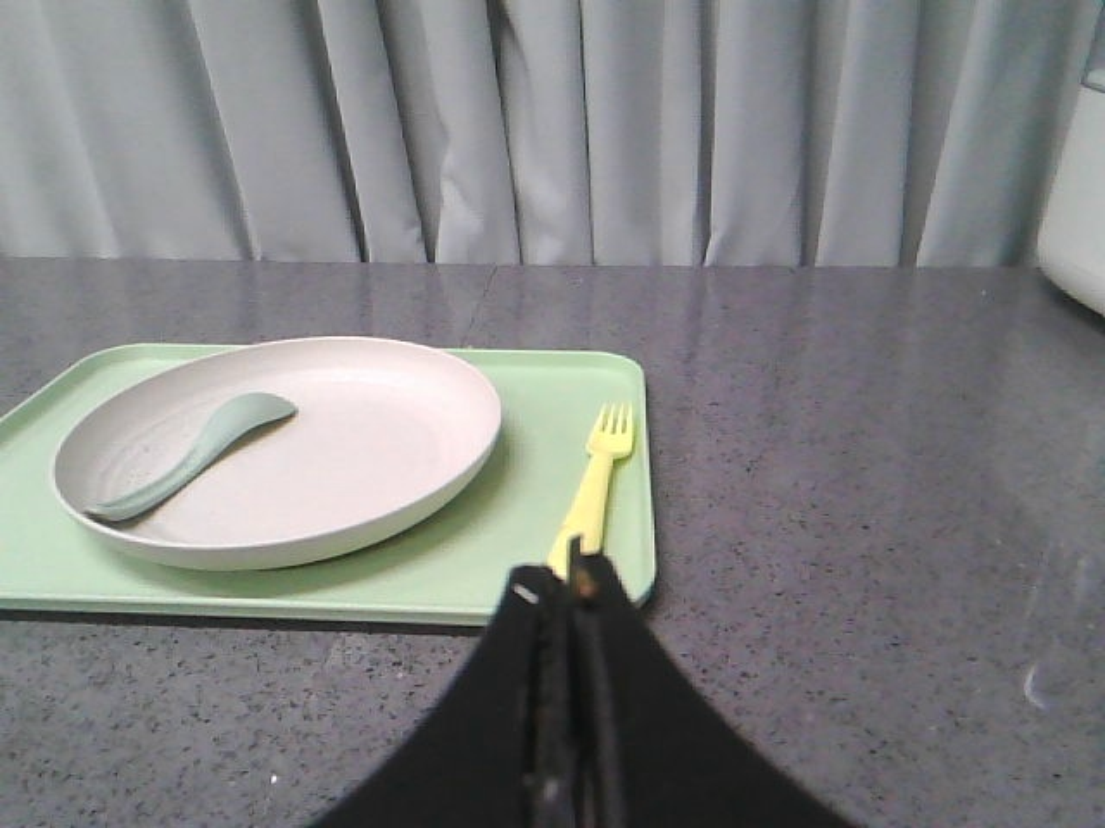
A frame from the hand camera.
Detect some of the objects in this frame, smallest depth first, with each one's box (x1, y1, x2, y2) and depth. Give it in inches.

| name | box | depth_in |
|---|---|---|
| green tray | [0, 343, 656, 626] | 15.3 |
| yellow fork | [547, 404, 634, 580] | 19.1 |
| gray-green spoon | [85, 392, 297, 523] | 19.3 |
| gray curtain | [0, 0, 1100, 266] | 30.2 |

